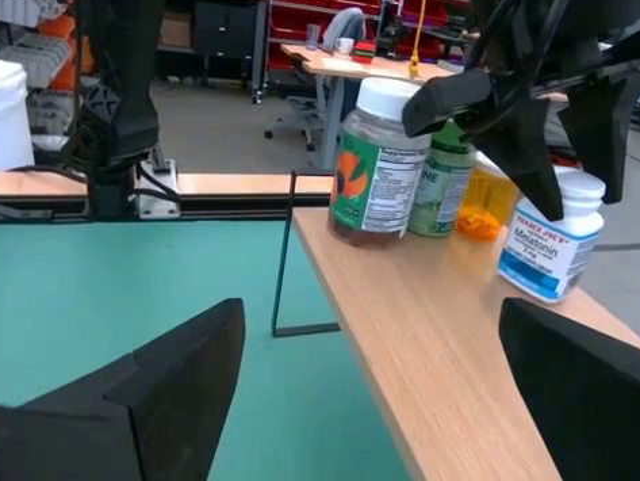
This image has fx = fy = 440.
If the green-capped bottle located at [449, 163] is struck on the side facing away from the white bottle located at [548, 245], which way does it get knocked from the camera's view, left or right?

Right.

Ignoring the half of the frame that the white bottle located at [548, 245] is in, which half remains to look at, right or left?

Left.

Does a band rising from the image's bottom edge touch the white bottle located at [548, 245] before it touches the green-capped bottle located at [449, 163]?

Yes.

